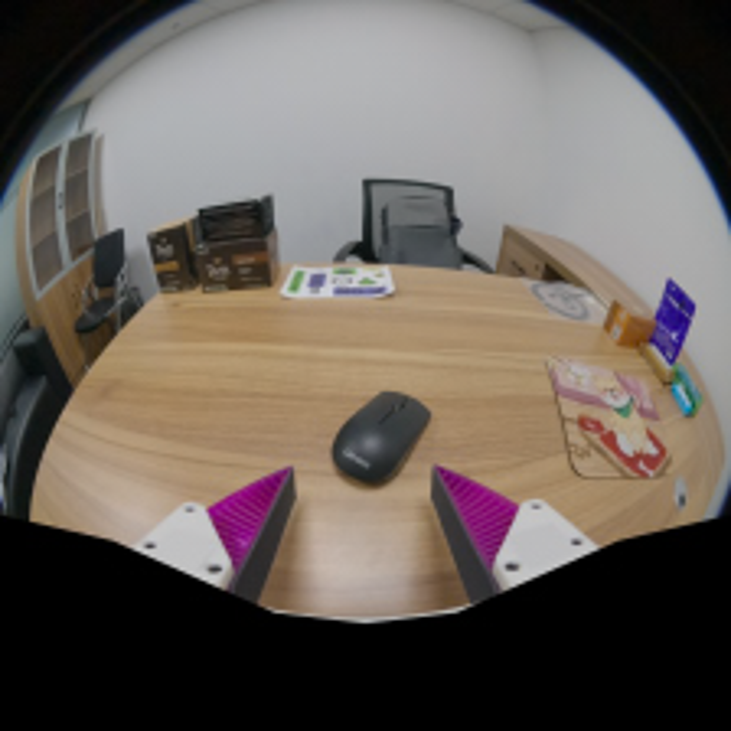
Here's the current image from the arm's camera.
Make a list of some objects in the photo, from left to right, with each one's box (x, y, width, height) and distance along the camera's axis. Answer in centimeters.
dark brown box: [147, 219, 52, 75], 42.7 cm
dark brown box: [196, 228, 85, 66], 45.7 cm
white printed paper: [281, 264, 114, 36], 51.7 cm
black computer mouse: [333, 392, 98, 91], 23.2 cm
black mesh office chair: [333, 179, 160, 95], 104.5 cm
wooden cabinet: [496, 225, 157, 92], 104.7 cm
white printed paper: [522, 277, 85, 46], 53.6 cm

